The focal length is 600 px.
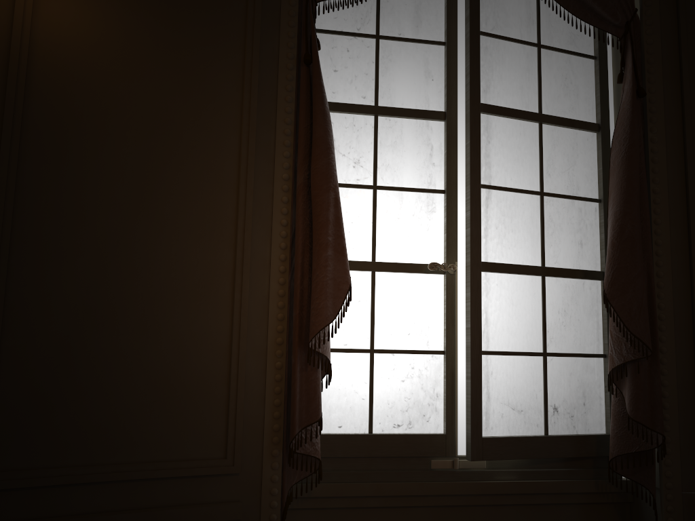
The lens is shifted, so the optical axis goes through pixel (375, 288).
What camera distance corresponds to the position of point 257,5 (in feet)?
6.60

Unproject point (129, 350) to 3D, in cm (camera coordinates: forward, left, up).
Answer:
(175, 71, -18)

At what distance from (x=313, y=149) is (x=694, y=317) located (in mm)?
1453

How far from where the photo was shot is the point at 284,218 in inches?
78.0

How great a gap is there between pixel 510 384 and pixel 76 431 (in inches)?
56.7

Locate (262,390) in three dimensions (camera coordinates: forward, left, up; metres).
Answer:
(1.90, 0.36, -0.32)

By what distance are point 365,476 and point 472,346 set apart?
0.61 meters

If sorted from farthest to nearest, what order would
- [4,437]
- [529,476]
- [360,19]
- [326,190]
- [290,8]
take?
[360,19] > [529,476] > [290,8] > [326,190] > [4,437]

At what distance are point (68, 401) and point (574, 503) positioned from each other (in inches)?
71.0

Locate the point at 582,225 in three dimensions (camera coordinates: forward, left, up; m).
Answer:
(2.42, -0.83, 0.25)

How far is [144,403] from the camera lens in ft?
5.74

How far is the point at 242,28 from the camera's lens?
79.0 inches

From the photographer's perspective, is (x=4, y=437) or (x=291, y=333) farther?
(x=291, y=333)

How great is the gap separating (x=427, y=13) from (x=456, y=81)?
0.32 metres

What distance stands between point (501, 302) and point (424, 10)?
1235 mm

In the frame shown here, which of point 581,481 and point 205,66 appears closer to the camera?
point 205,66

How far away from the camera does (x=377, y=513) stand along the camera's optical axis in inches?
85.8

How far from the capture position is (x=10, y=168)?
1.62 meters

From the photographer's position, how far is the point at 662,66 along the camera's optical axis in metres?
2.28

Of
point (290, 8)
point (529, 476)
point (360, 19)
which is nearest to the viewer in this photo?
point (290, 8)

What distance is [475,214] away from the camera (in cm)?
224

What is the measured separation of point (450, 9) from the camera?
2.45 m

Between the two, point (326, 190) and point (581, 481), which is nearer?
point (326, 190)
